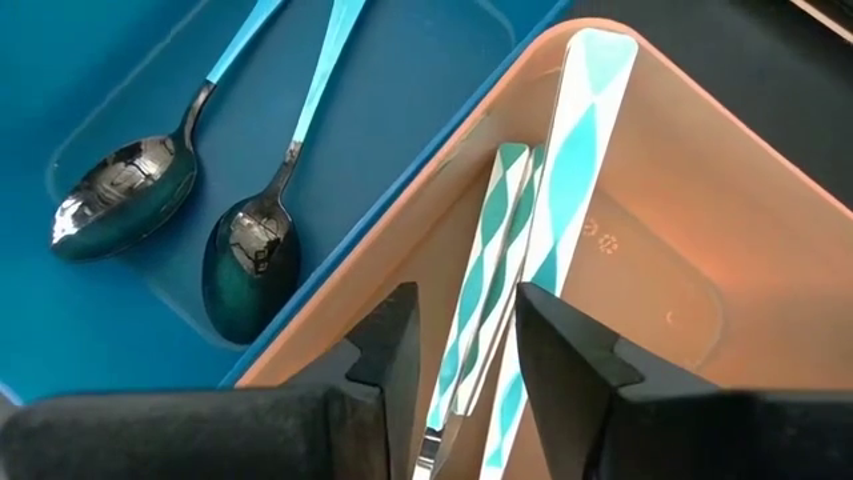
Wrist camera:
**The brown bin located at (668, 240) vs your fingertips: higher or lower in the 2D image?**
higher

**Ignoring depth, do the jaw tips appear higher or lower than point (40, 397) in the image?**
higher

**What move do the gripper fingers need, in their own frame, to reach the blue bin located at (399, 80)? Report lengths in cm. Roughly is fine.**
left by 2, up by 6, forward by 8

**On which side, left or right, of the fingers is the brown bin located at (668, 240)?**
right

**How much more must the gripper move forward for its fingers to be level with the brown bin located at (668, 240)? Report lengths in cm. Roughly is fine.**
6

